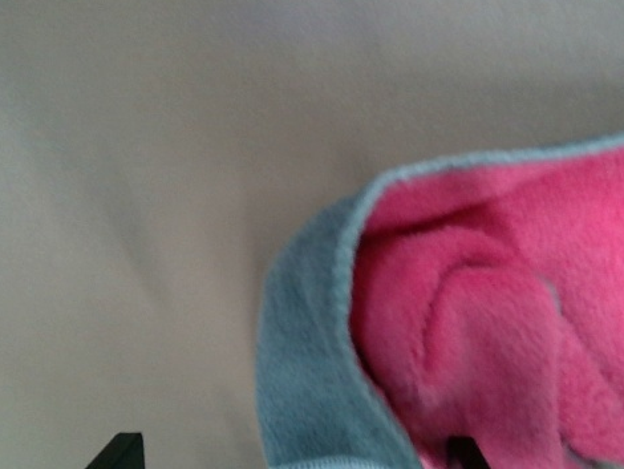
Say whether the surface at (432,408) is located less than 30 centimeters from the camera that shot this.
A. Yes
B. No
A
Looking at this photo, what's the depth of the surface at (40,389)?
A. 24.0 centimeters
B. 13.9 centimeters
A
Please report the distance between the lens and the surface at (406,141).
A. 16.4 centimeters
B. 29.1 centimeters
A
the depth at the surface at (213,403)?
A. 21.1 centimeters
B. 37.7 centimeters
A
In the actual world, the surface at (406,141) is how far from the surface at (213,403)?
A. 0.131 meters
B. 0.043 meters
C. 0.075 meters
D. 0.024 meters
A
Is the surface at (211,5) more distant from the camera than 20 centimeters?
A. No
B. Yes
A
